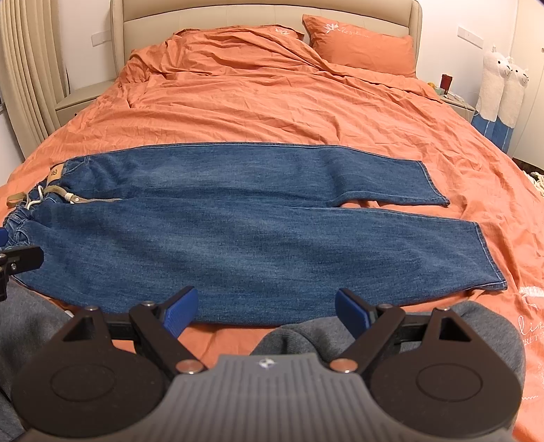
Operator: Locate the jeans and estimate the distance from the camera (inches). If something is missing from the image, reply "null".
Robot: (236, 231), 14.0 inches
Operator: Find an orange pillow and give the pixel. If something is missing from the image, reply "null".
Robot: (362, 49)
